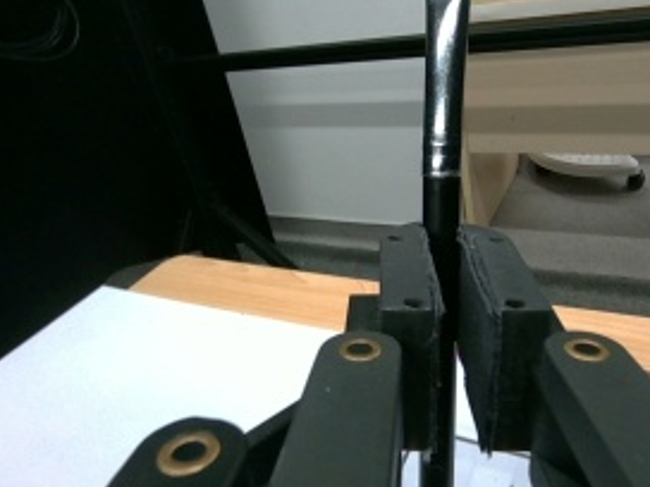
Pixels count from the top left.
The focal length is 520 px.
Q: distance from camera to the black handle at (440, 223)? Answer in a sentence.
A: I'd say 10cm.
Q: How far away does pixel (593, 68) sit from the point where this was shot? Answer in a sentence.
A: Its depth is about 114cm.
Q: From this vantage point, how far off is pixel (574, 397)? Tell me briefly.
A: Maybe 6cm.
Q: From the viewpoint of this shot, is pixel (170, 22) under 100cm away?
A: No.
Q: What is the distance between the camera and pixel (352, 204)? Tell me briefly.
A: Depth: 169cm.
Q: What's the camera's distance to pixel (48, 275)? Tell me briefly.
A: 143cm, roughly.
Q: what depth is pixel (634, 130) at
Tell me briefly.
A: Maybe 116cm.
